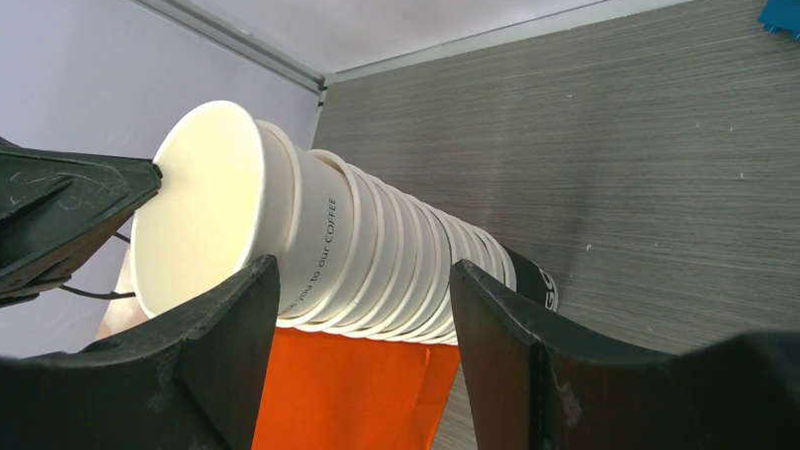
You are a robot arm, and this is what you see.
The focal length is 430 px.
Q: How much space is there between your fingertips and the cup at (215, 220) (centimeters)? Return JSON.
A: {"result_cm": 6.5}
